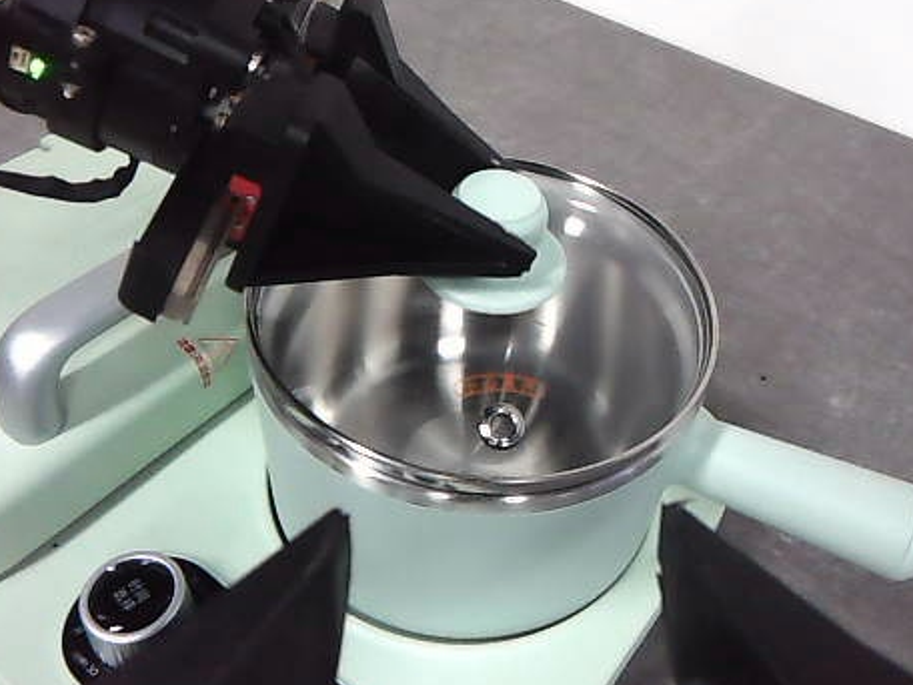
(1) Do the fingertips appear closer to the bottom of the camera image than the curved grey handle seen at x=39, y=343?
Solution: Yes.
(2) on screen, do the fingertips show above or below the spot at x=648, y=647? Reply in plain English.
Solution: The fingertips appear above the spot at x=648, y=647 in the 2D image.
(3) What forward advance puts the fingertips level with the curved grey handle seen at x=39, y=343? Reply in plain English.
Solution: Close to 7.0 inches.
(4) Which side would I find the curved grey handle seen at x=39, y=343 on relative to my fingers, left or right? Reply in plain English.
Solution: Left, that's it.
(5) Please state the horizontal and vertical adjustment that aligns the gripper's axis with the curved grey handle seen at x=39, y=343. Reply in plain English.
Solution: Shift 6.1 inches to the left and 1.8 inches down.
